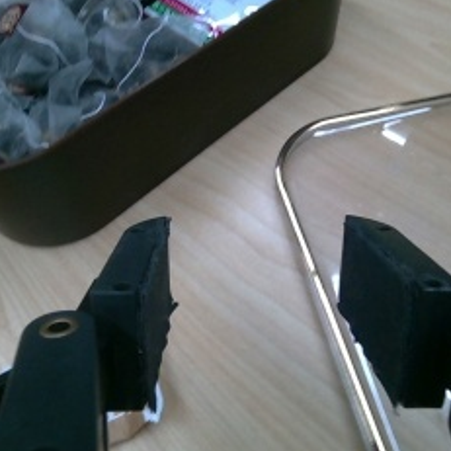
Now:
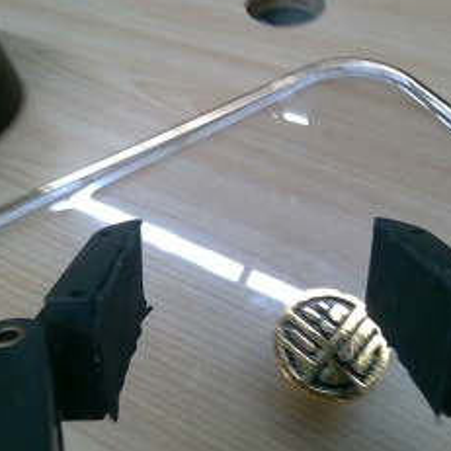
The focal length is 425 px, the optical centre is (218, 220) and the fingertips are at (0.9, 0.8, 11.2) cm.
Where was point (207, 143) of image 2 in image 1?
out of view
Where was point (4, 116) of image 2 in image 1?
[324, 49]
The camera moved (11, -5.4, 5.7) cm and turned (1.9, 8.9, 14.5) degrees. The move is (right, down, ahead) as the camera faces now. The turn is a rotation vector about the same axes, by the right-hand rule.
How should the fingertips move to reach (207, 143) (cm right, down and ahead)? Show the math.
Match in image 1: out of view, so can't triangulate
Depth ≈ 21.1 cm
Right of the camera = (x − centre x) × depth ÷ focal length = (207 − 218) × 21.1 ÷ 425 = -0.5 cm
Down from the camera = (y − centre y) × depth ÷ focal length = (143 − 220) × 21.1 ÷ 425 = -3.8 cm
Offset = (right, down, depth) − fingertips = (-0.5, -3.8, 21.1) − (0.9, 0.8, 11.2) = (-1.4, -4.6, 9.9) cm
Would closing now pinch that exact spot? no
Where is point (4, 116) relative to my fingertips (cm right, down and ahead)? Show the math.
Match in image 1: (324, 49)
Lens distortion: small
Corrected for the turn = (324, 49) rotated by (-1.9, -8.9, -14.5) degrees = (213, 56)
Shift in x = 213 − 4 = 209 px
Pixels from centre = 213 − 218 = -5 px
Depth = (focal length × move right − pixels from centre × move ahead) ÷ shift = (425 × 11 − (-5) × 5.7) ÷ 209 = (4675 − (-28.5)) ÷ 209 = 4703.5 ÷ 209 = 22.5 cm
Right of the camera = (x − centre x) × depth ÷ focal length = (4 − 218) × 22.5 ÷ 425 = -11.3 cm
Down from the camera = (y − centre y) × depth ÷ focal length = (116 − 220) × 22.5 ÷ 425 = -5.5 cm
Offset = (right, down, depth) − fingertips = (-11.3, -5.5, 22.5) − (0.9, 0.8, 11.2) = (-12.2, -6.3, 11.3) cm
Would closing now pinch that exact spot? no
